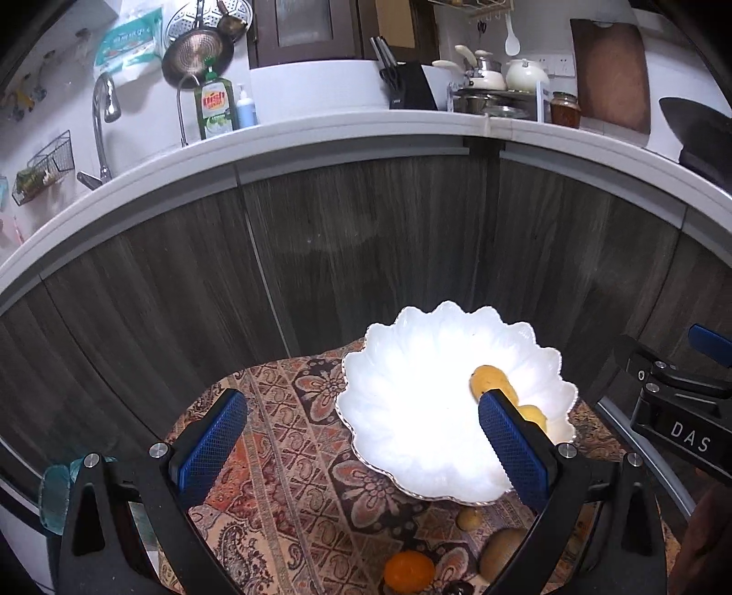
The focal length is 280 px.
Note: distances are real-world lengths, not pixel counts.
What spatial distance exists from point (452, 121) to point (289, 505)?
22.92 inches

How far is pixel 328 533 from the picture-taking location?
222 millimetres

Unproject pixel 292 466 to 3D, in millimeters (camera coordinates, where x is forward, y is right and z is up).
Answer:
(288, -83, -183)

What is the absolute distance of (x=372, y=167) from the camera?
0.390 metres

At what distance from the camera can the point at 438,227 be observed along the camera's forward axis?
49.9 cm

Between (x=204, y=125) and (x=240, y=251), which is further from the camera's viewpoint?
(x=204, y=125)

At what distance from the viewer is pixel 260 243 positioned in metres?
0.388

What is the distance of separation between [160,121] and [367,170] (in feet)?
2.423

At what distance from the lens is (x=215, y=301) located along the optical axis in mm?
406

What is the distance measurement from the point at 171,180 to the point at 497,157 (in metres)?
0.529

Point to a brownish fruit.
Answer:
(503,549)

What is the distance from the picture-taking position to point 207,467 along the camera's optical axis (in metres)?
0.070

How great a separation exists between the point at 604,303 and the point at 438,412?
0.308 m

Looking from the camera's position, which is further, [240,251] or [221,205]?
[240,251]

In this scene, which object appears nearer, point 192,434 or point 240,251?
point 192,434

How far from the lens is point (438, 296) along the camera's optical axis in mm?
600

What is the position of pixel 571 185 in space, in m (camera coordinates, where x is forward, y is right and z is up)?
(0.304, 0.312, 0.188)

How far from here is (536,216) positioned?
394 mm
